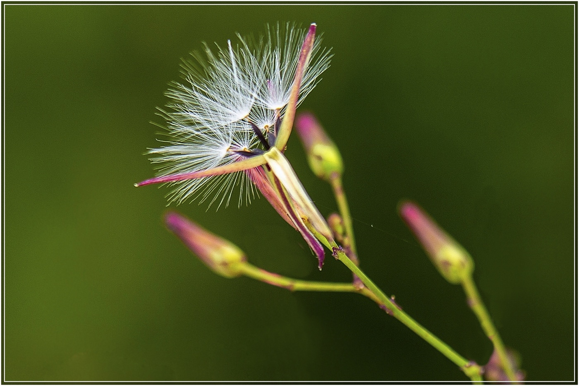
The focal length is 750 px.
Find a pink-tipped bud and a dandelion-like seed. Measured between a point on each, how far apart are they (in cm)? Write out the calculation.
Pink-tipped bud: pixel (207, 246), depth: about 7.7 cm
Dandelion-like seed: pixel (234, 112), depth: about 6.4 cm
Gap in the image plane: about 1.3 cm
Depth gap = 7.7 - 6.4 = 1.3 cm
Straight-line distance = sqrt(gap in the image plane^2 + depth gap^2) = sqrt(1.3^2 + 1.3^2) = 1.8 cm
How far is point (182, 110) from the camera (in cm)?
6.4
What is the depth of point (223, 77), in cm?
6.6
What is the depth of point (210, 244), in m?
0.077
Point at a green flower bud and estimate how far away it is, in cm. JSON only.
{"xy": [438, 244], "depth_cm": 7.3}
